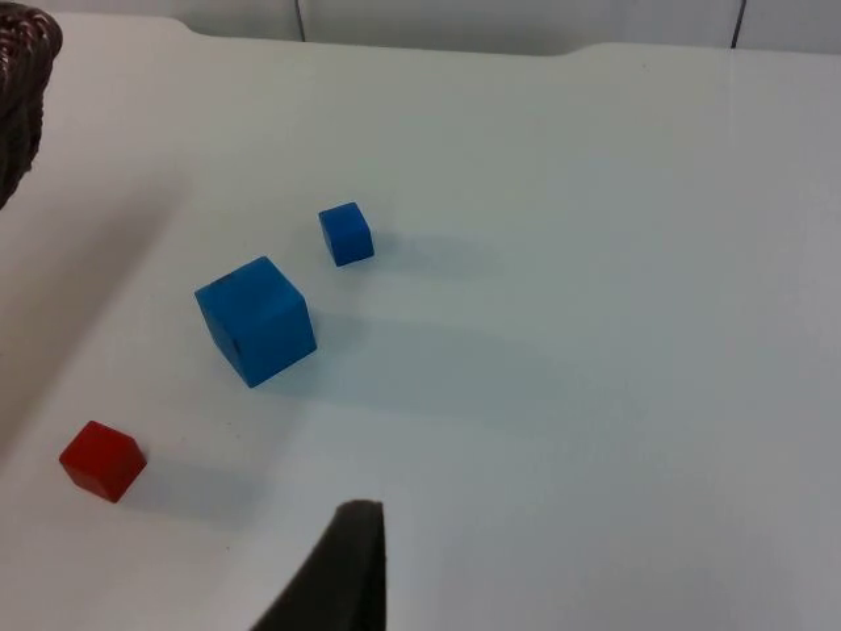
Q: For someone standing across from the camera and looking straight back at it, is the red cube at <100, 460> to the right or left of the small blue cube at <344, 233>?
A) right
B) left
A: A
Q: Pushing the red cube at <100, 460> from its right side in the image, would it travel toward the middle or the edge of the photo?
A) the edge
B) the middle
A: A
Q: With y growing downward, would a filter keeping objects whose y is smaller than the y of the red cube at <100, 460> keep the small blue cube at <344, 233>?
A) no
B) yes
A: B
